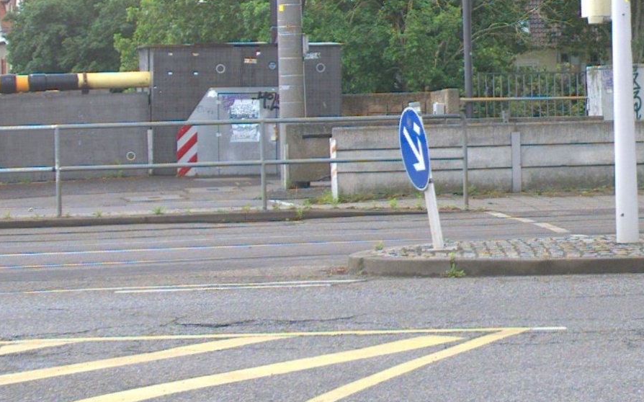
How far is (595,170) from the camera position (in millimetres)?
28164

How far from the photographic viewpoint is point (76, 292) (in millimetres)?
17029

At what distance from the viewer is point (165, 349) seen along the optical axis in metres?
13.3

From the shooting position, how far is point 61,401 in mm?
11454

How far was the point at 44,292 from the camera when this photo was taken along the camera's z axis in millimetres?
17133

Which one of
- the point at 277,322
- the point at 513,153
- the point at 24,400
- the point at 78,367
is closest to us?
the point at 24,400

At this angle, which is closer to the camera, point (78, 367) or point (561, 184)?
point (78, 367)

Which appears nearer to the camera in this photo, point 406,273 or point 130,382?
point 130,382

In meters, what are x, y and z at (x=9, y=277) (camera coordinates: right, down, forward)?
(-2.29, 0.56, 18.30)

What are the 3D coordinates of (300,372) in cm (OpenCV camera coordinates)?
(-10, 84, 1219)

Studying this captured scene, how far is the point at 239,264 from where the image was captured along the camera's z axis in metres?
18.5

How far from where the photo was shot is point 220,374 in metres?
12.3

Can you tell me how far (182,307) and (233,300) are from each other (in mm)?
505

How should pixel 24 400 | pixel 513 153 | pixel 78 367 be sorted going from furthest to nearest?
pixel 513 153 > pixel 78 367 > pixel 24 400

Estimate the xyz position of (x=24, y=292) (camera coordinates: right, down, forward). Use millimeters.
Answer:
(-2031, 623, 17003)

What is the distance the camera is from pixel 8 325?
1478 cm

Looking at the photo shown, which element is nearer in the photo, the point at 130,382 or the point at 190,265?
the point at 130,382

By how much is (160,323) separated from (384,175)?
1334 cm

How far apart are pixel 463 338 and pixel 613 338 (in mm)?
814

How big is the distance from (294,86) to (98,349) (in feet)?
71.2

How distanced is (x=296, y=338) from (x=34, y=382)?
1963mm

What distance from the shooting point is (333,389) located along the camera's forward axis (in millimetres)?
11691

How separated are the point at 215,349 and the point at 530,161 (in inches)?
593
